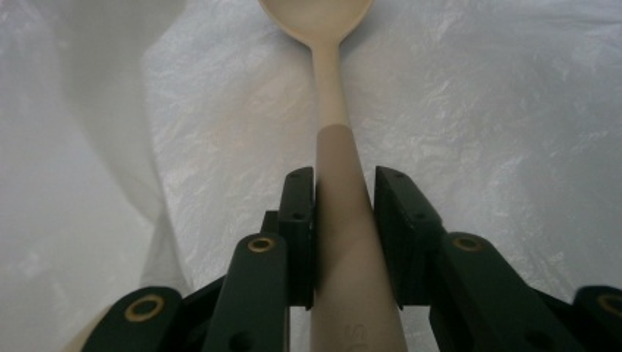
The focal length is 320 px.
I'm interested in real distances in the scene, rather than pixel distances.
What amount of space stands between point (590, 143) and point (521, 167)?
0.038m

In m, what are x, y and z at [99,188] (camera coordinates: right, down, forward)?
(-0.117, 0.007, 0.174)

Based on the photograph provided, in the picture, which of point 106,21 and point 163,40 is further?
point 106,21

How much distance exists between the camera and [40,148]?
19.6 cm

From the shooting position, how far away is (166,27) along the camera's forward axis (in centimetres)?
25.7

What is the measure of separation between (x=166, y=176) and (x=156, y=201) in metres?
0.015

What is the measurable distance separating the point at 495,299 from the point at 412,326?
55 millimetres

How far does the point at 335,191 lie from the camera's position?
0.095m

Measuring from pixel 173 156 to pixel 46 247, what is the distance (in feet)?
0.247

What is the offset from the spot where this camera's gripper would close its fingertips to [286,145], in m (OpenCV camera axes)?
(-0.023, -0.024, 0.063)

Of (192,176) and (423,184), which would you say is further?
(192,176)

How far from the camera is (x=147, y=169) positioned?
17.8cm

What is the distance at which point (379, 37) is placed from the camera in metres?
0.215

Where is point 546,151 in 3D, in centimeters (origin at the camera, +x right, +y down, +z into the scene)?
(11.4, -1.2, 15.3)

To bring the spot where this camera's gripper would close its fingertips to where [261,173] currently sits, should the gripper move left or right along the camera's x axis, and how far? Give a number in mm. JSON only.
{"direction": "left", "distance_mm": 36}

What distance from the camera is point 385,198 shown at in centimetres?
9.0

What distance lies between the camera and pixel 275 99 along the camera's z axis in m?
0.197

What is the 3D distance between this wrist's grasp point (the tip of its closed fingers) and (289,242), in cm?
4.3

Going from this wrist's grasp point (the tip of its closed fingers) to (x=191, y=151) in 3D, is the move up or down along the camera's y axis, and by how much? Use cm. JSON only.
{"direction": "up", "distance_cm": 2.1}

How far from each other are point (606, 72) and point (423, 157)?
0.120 metres

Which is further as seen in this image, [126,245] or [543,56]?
[543,56]

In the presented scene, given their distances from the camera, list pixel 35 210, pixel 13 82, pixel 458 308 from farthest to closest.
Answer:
pixel 13 82, pixel 35 210, pixel 458 308

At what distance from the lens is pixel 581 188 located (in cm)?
14.0

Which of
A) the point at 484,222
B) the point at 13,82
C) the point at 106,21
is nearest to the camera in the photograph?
the point at 484,222

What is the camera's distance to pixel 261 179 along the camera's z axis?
6.53 inches

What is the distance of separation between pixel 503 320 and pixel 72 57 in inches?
12.61

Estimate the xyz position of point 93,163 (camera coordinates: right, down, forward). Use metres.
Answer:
(-0.127, -0.007, 0.184)
